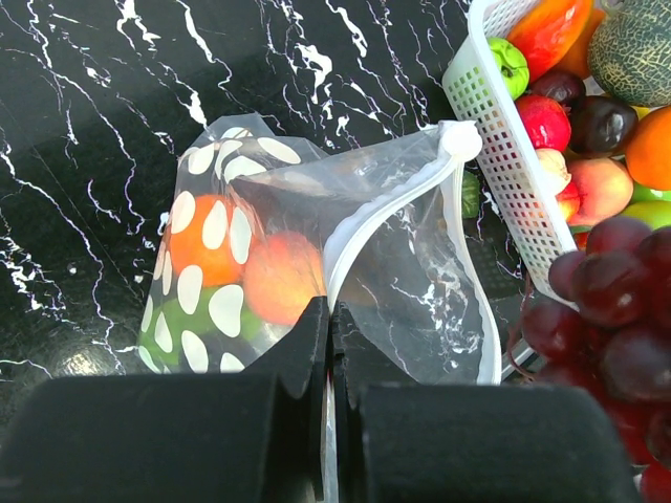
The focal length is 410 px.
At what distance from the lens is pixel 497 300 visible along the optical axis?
46.6 cm

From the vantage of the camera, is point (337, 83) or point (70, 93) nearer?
point (70, 93)

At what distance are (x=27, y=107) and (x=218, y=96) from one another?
0.481 ft

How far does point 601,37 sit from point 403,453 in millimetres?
488

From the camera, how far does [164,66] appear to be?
34.9 cm

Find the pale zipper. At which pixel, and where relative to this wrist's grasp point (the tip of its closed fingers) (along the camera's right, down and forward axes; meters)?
[362, 225], offset (0.010, -0.029, -0.016)

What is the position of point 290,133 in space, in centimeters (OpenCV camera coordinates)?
(-4.4, -11.5, 38.6)

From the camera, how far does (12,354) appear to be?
1.025 ft

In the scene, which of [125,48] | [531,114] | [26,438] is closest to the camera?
[26,438]

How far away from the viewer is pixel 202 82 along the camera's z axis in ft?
1.18

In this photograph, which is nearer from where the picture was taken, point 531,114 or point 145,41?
point 145,41

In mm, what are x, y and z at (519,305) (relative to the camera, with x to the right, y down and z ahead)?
(214, 59, 477)

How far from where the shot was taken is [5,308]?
311 millimetres

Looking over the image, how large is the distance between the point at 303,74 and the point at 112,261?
0.24 m

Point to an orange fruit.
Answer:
(199, 252)

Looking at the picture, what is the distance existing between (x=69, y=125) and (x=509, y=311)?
1.546ft

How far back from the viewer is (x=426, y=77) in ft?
1.43

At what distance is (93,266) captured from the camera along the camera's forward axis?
0.33 metres

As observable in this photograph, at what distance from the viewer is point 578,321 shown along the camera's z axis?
143 millimetres
